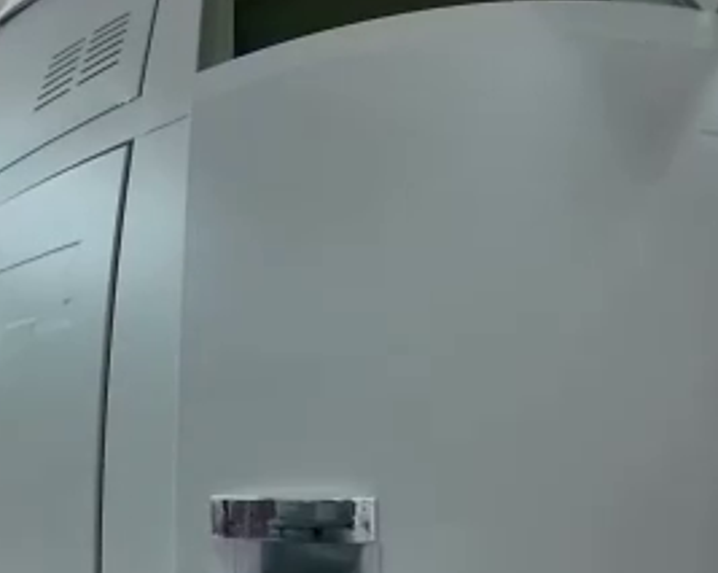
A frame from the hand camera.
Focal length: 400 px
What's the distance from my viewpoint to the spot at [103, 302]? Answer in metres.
About 0.128 metres
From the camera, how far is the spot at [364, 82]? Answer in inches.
About 6.0 inches
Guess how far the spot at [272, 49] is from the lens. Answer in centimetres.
About 17.1 centimetres
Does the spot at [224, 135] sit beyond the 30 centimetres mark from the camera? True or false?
False
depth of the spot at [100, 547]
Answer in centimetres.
About 8.9 centimetres
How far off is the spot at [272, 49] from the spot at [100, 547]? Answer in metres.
About 0.203 metres
